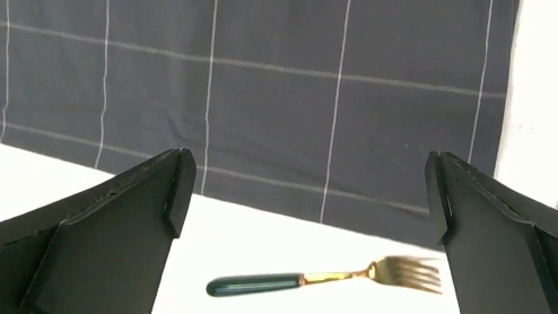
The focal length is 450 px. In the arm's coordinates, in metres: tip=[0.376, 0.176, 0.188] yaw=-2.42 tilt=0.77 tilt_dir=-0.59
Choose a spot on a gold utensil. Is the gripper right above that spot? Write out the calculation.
Gold utensil: pixel (407, 271)
Where the gripper would land: (376, 101)
Offset right in the picture ≈ 0.023 m
Offset up in the picture ≈ -0.127 m
Picture right, in the arm's axes = (cos(yaw), sin(yaw)) = (cos(-2.42), sin(-2.42)) = (-0.751, -0.661)
Picture up, in the arm's axes = (-sin(yaw), cos(yaw)) = (0.661, -0.751)
Move = offset right * picture right + offset up * picture up = 0.023 * (-0.751, -0.661) + (-0.127) * (0.661, -0.751) = (-0.101, 0.080) m
Target = tip + move = (0.376, 0.176) + (-0.101, 0.080) = (0.275, 0.256) m
Length of the move = sqrt((-0.101)^2 + 0.080^2) = 0.129 m
Lined up (within 0.02 m)? 0.129 >= 0.02, so no
